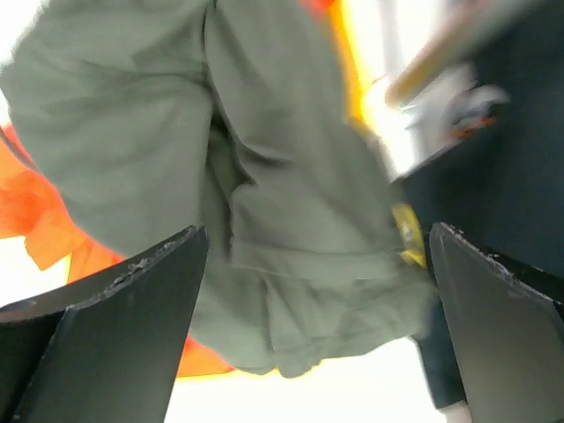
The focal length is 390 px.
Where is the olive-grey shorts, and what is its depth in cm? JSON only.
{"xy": [249, 124], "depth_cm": 27.6}
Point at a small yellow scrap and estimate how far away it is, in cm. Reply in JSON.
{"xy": [403, 228], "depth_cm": 34.0}
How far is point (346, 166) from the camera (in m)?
0.30
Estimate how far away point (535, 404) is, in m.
0.08
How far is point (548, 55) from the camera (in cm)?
23.7
